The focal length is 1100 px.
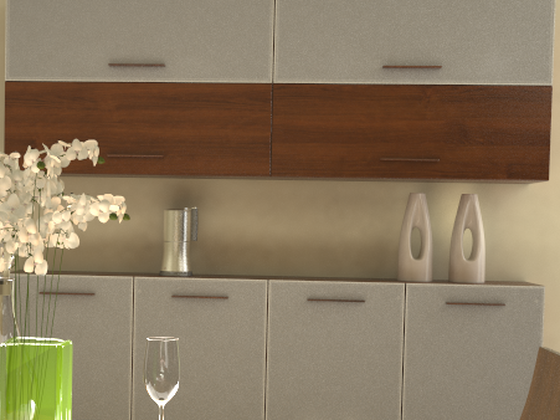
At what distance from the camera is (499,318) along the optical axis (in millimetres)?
4749

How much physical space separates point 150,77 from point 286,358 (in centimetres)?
134

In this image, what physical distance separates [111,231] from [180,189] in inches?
14.9

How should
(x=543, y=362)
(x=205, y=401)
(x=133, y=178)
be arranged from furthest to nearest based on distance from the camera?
(x=133, y=178)
(x=205, y=401)
(x=543, y=362)

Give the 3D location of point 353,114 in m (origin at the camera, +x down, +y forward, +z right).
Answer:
(-0.40, 4.75, 0.30)

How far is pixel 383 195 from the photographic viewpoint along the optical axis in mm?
5088

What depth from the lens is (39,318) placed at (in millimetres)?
4710

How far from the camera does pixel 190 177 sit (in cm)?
489

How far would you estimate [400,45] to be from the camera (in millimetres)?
4753

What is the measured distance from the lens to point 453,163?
4.75 metres

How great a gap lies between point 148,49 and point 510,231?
182 cm

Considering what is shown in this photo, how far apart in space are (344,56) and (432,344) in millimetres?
1274

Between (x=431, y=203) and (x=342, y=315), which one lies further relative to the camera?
(x=431, y=203)

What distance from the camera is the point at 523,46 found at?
476 cm

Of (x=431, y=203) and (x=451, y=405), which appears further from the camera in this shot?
(x=431, y=203)

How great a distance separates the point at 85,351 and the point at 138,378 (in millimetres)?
262

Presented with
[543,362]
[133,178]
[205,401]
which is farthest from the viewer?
[133,178]

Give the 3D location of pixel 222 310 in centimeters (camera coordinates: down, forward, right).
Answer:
(43, 472, -25)

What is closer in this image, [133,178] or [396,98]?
[396,98]

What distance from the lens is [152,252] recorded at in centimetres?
506

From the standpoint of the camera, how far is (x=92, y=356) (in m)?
4.71

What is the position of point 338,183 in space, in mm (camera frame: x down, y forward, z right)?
(-119, 5086, 261)

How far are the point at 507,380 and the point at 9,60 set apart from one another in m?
2.53
